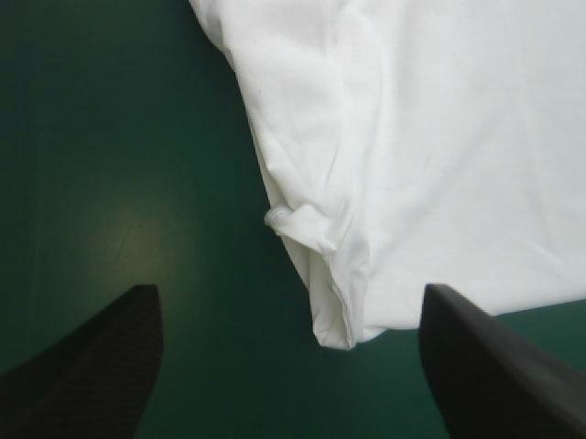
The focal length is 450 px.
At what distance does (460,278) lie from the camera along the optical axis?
268mm

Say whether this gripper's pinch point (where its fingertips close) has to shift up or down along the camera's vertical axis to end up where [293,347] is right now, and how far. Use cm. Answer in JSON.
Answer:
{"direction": "down", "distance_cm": 6.0}

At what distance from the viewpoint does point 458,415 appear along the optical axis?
0.321 ft

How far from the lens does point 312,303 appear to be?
0.268 m

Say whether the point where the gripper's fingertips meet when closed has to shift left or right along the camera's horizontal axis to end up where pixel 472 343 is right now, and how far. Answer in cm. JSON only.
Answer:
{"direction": "right", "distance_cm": 3.5}

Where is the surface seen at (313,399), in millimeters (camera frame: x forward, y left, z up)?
(276, -15, -123)

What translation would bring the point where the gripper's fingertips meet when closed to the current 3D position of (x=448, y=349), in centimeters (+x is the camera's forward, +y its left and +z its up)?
(-1.8, -3.4, -0.3)

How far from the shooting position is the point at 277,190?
0.877ft

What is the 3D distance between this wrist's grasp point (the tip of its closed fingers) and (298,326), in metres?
0.162

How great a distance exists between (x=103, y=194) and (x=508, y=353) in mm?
251

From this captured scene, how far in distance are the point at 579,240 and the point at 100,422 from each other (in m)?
0.269

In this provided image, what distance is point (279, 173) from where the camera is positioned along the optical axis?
24.8 cm

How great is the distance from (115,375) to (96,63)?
0.770ft

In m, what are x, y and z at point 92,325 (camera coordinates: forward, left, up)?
(0.093, 0.040, -0.026)

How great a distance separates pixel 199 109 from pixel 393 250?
0.472 feet

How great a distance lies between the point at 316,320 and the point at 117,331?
18.8 centimetres

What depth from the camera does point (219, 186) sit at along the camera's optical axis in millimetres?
275

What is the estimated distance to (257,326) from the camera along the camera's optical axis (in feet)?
0.905

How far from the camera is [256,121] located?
0.248 metres

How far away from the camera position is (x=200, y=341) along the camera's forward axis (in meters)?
0.278

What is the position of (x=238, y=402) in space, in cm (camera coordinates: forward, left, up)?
(27.8, 3.1, -12.6)

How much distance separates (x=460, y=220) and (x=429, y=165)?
37 mm
